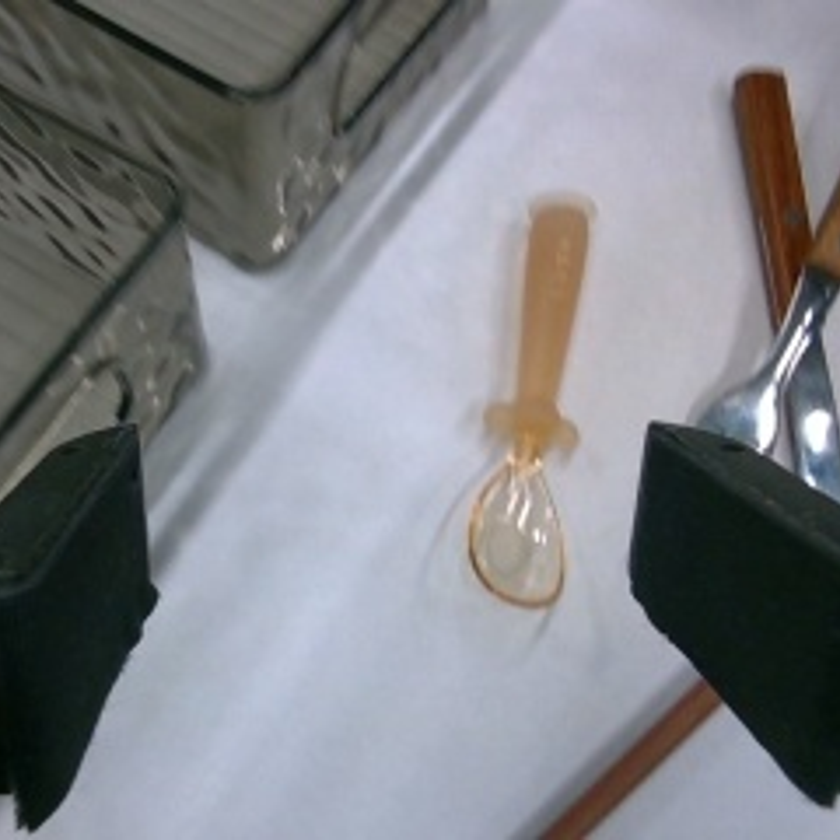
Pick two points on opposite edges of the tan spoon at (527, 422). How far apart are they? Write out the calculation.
Physical size ~ 12.1 cm
Edges: (513, 598), (546, 204)
Apparent size = sqrt((546 - 513)**2 + (598 - 204)**2) = 395 px
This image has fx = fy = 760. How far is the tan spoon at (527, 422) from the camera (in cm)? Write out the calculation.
Distance = focal length * physical size / apparent size = 760 * 12.1 / 395 = 23.3 cm
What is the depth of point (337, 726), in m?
0.19
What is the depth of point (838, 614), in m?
0.07
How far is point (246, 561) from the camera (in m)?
0.21
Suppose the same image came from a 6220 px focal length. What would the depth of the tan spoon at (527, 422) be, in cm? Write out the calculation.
Distance = focal length * physical size / apparent size = 6220 * 12.1 / 395 = 190.5 cm
